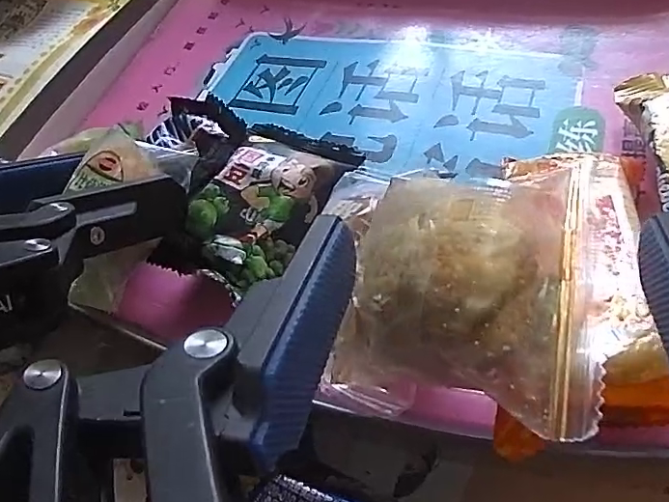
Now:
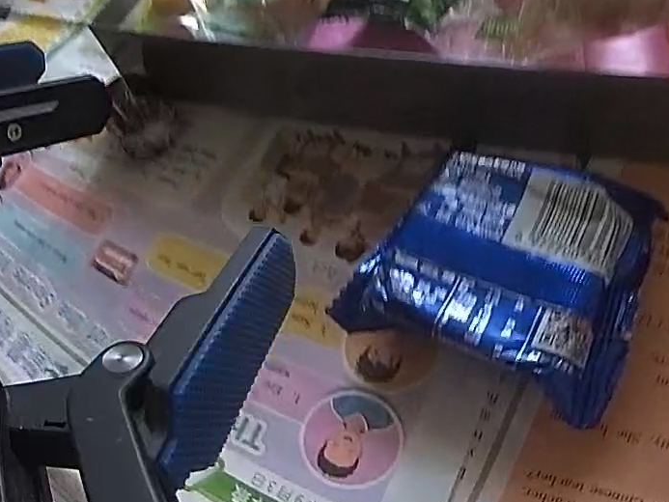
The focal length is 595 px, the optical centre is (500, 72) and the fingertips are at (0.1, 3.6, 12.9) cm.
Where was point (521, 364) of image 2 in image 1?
out of view
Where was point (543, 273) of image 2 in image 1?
out of view
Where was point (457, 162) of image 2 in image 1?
[279, 486]
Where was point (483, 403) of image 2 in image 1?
out of view
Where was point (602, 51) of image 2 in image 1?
[427, 396]
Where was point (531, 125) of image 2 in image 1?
[368, 425]
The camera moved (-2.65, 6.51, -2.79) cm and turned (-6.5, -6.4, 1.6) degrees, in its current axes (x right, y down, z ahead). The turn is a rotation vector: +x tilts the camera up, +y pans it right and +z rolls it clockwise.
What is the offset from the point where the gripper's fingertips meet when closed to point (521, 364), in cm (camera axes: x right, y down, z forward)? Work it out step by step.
In image 1: out of view, so can't triangulate
Depth ≈ 11.6 cm
Right of the camera ≈ 0.4 cm
Down from the camera ≈ 6.2 cm
Offset = (right, down, depth) − fingertips = (0.4, 6.2, 11.6) − (0.1, 3.6, 12.9) = (0.3, 2.6, -1.3) cm
If I closed now, would that point be between the fingertips? no
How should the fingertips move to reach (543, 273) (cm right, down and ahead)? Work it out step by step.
In image 1: out of view, so can't triangulate
Depth ≈ 13.1 cm
Right of the camera ≈ 1.0 cm
Down from the camera ≈ 4.6 cm
Offset = (right, down, depth) − fingertips = (1.0, 4.6, 13.1) − (0.1, 3.6, 12.9) = (0.9, 1.0, 0.2) cm
If I closed now, would that point be between the fingertips? yes
